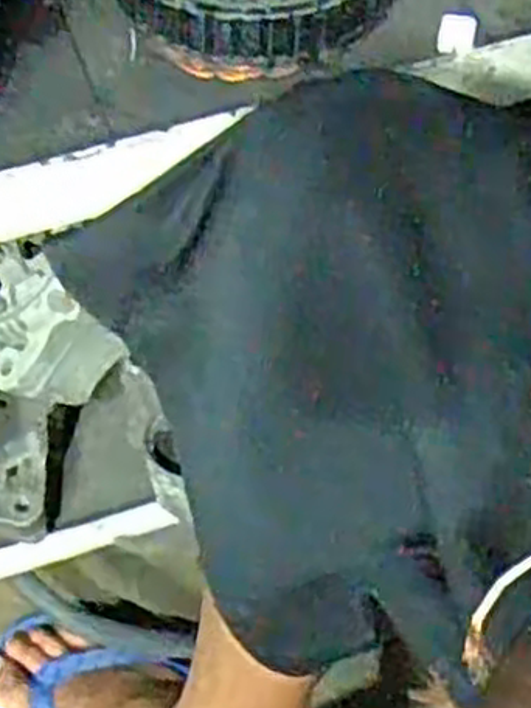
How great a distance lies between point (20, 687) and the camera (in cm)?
73.3

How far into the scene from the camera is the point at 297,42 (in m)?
0.452

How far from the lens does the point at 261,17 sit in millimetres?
439

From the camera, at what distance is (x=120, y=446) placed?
727mm

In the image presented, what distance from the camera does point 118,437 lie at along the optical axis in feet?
2.378

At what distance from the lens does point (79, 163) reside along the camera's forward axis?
1.417 ft

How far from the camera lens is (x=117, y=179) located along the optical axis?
0.445 meters
